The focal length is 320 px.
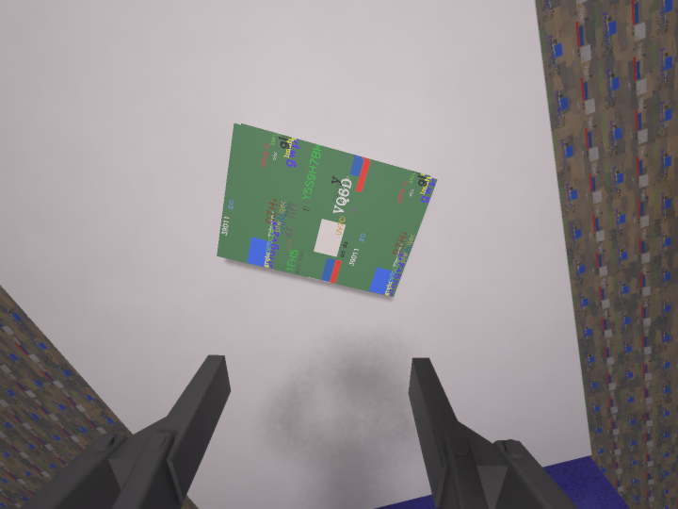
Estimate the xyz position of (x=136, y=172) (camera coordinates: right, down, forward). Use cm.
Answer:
(-19.3, -7.7, 30.1)

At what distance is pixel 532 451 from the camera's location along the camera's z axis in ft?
1.469

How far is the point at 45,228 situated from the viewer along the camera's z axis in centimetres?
32.1

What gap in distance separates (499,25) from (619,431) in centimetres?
214.4

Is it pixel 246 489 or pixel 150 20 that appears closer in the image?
pixel 150 20

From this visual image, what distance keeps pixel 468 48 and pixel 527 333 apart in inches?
12.11

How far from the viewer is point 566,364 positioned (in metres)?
0.390

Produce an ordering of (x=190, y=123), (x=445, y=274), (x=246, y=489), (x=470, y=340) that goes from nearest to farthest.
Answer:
(x=190, y=123)
(x=445, y=274)
(x=470, y=340)
(x=246, y=489)

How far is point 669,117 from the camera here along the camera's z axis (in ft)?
3.450

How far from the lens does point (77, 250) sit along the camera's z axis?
33.0 centimetres

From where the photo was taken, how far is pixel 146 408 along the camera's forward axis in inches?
16.26

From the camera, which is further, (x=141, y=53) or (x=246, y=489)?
(x=246, y=489)

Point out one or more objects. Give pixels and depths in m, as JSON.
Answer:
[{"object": "book", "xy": [319, 211], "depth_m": 0.293}]

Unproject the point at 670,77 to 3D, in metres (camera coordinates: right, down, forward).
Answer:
(1.057, -0.562, 1.008)

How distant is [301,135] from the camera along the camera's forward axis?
0.289 meters

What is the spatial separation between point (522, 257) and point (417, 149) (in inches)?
6.44

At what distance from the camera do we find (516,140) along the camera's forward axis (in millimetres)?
292

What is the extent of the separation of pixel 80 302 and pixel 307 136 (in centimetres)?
31.2
